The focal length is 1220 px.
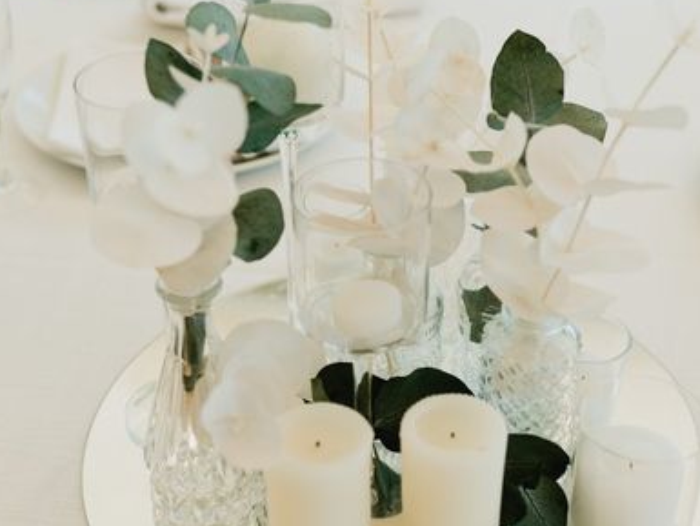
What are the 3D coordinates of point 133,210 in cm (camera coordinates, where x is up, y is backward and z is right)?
(2, -53, -9)

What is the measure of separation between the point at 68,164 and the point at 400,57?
1.63 feet

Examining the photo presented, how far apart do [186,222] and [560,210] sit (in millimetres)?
197

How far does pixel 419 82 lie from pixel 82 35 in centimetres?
85

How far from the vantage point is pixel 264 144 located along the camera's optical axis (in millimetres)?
614

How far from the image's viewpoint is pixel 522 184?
64cm

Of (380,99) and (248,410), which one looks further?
(380,99)

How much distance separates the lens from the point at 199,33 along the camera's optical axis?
1.80 feet

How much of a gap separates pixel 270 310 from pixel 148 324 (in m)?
0.09

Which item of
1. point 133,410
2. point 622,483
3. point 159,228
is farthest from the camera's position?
point 133,410

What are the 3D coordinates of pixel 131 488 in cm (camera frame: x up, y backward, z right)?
(-14, -76, -13)

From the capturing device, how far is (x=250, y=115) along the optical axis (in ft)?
1.97

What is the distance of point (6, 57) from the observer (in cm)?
101

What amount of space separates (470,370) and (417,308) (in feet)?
0.42

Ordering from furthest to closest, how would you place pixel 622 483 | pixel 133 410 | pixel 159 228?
pixel 133 410
pixel 622 483
pixel 159 228

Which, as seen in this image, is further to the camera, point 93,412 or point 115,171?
point 93,412

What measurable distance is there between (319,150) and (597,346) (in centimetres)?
46

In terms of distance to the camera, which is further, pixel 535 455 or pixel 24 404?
pixel 24 404

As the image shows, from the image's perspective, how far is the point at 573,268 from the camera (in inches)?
24.5

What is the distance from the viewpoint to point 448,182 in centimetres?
63

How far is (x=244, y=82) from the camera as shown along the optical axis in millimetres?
575

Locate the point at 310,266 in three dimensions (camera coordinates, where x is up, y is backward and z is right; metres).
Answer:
(0.00, -0.64, -0.02)

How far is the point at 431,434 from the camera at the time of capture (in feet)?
1.91
